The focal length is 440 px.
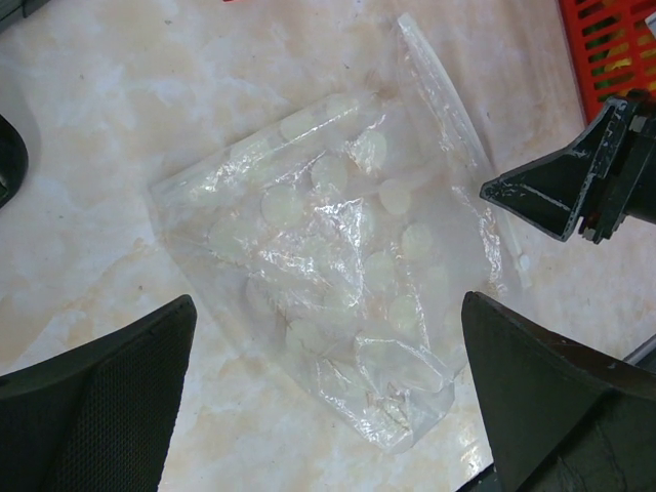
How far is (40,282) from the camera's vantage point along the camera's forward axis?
0.23 meters

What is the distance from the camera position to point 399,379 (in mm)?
348

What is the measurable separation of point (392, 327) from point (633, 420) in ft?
0.94

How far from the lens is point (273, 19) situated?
0.31 meters

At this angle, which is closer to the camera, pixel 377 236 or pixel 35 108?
pixel 35 108

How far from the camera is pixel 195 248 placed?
10.88 inches

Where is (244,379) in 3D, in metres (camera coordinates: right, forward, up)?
(-0.054, 0.288, -0.087)

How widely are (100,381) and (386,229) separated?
28.2cm

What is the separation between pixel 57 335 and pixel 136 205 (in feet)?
0.27

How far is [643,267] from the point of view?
0.54 metres

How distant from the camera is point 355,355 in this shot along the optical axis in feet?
1.08

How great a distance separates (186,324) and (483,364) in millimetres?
88

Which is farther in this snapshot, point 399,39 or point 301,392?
point 399,39

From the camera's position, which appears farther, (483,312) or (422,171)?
(422,171)

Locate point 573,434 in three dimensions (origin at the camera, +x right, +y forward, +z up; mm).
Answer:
(44, 79, -34)

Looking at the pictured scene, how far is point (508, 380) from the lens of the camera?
10.9cm

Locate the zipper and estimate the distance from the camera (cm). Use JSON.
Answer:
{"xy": [444, 86], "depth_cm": 38.8}

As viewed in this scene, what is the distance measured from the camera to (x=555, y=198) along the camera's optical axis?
0.32 meters
